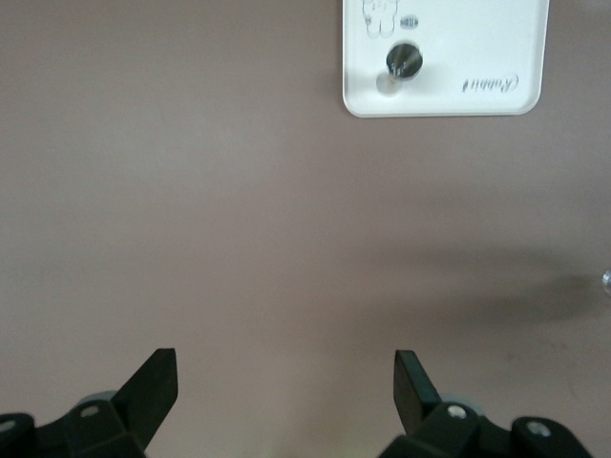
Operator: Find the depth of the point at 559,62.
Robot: about 574 mm
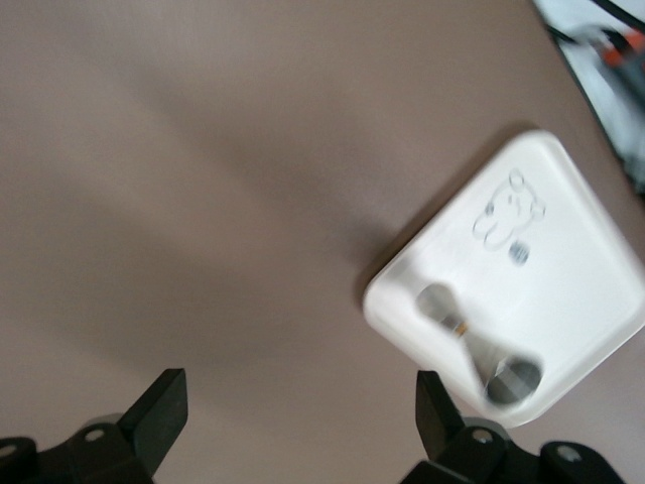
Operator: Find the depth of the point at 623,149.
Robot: about 359 mm
